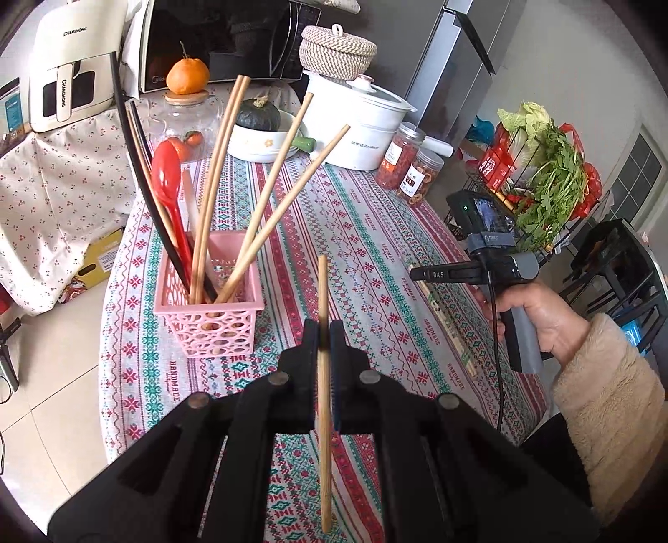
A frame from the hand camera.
Could you estimate how far the pink basket at (208, 326) is from the camera? -> 0.181 m
For this image, determine the depth of the point at (517, 146). -> 0.406 m
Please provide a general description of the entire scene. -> A black gripper holds a thin wooden stick above a table covered with a colorful patterned cloth. Utensils in a holder, jars, a white pot and other kitchen items stand on the table, with green vegetables in the background. At the right, a person's hand grips a dark handheld device.
Does the gap between the lens and the red spoon at (164, 183) exceed 0.061 m? -> Yes
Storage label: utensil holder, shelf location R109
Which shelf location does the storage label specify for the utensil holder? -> The label specifies shelf location R109.
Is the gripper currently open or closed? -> Closed around a thin wooden stick
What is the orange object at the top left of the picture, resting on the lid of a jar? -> A small orange fruit with a stem
